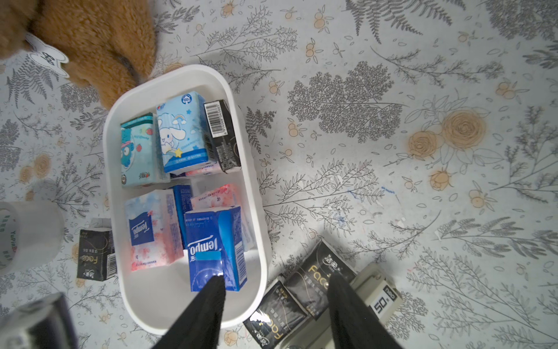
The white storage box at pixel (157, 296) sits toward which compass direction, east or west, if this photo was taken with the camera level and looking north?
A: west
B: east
A

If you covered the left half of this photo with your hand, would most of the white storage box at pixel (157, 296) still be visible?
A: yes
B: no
B

